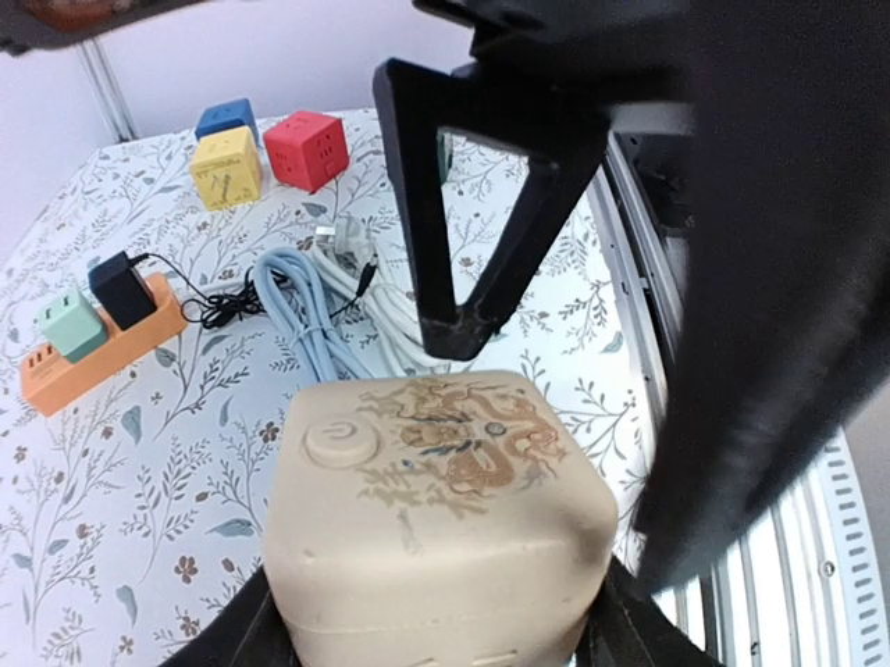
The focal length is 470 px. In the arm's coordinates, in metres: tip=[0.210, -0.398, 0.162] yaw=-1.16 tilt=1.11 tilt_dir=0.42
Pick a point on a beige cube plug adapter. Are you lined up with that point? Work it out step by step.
Beige cube plug adapter: pixel (442, 521)
Where the gripper would land if lowered straight down: (442, 571)
Gap right in the image ≈ 0.001 m
Gap up in the image ≈ 0.001 m
Image right, in the arm's axes = (cos(yaw), sin(yaw)) = (cos(-1.16), sin(-1.16)) = (0.399, -0.917)
Image up, in the arm's axes = (-sin(yaw), cos(yaw)) = (0.917, 0.399)
Move = gap right × image right + gap up × image up = 0.001 × (0.399, -0.917) + 0.001 × (0.917, 0.399) = (0.001, -0.001) m
Goal = tip + move = (0.210, -0.398) + (0.001, -0.001) = (0.211, -0.399) m
Length of the move = √(0.001² + (-0.001)²) = 0.001 m
Lined up (within 0.02 m)? 0.001 < 0.02, so yes
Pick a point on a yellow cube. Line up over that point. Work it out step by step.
Yellow cube: pixel (227, 173)
Where the gripper would land if lowered straight down: (442, 571)
Gap right in the image ≈ -0.213 m
Gap up in the image ≈ 0.361 m
Image right, in the arm's axes = (cos(yaw), sin(yaw)) = (cos(-1.16), sin(-1.16)) = (0.399, -0.917)
Image up, in the arm's axes = (-sin(yaw), cos(yaw)) = (0.917, 0.399)
Move = gap right × image right + gap up × image up = -0.213 × (0.399, -0.917) + 0.361 × (0.917, 0.399) = (0.246, 0.339) m
Goal = tip + move = (0.210, -0.398) + (0.246, 0.339) = (0.456, -0.059) m
Length of the move = √(0.246² + 0.339²) = 0.419 m
Lined up before the move (within 0.02 m)? 0.419 ≥ 0.02, so no
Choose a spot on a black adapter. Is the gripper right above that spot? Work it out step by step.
Black adapter: pixel (118, 285)
Where the gripper would land if lowered straight down: (442, 571)
Gap right in the image ≈ -0.233 m
Gap up in the image ≈ 0.184 m
Image right, in the arm's axes = (cos(yaw), sin(yaw)) = (cos(-1.16), sin(-1.16)) = (0.399, -0.917)
Image up, in the arm's axes = (-sin(yaw), cos(yaw)) = (0.917, 0.399)
Move = gap right × image right + gap up × image up = -0.233 × (0.399, -0.917) + 0.184 × (0.917, 0.399) = (0.076, 0.287) m
Goal = tip + move = (0.210, -0.398) + (0.076, 0.287) = (0.286, -0.111) m
Length of the move = √(0.076² + 0.287²) = 0.297 m
Lined up (within 0.02 m)? 0.297 ≥ 0.02, so no
